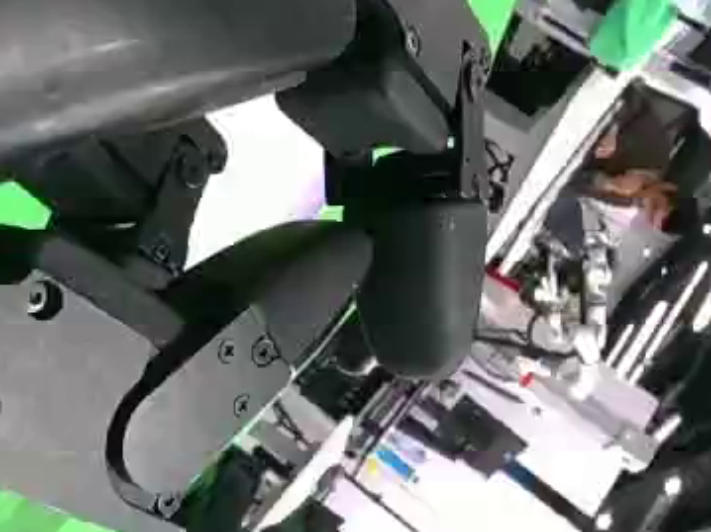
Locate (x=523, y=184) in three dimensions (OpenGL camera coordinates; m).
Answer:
(0.302, 0.146, -1.397)

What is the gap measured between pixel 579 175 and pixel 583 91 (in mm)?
1818

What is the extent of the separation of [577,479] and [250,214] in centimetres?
334.3

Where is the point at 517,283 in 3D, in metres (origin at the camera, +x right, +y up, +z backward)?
(0.615, -0.068, -2.953)

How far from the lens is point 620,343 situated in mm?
5344

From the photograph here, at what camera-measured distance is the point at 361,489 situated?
348.9 centimetres

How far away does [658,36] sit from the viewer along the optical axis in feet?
3.37

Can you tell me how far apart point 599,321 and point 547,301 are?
0.32 metres

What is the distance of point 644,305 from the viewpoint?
17.720ft

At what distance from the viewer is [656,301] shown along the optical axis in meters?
5.39

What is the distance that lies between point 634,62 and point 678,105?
239.1 centimetres

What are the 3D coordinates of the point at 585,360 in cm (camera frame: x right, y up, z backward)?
(79.1, -32.9, -267.5)

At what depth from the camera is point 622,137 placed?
9.998ft

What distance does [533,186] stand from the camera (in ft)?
4.80

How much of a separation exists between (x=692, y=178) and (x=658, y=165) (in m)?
0.15

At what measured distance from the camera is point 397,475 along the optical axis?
352.5 centimetres

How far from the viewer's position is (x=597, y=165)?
3.09m
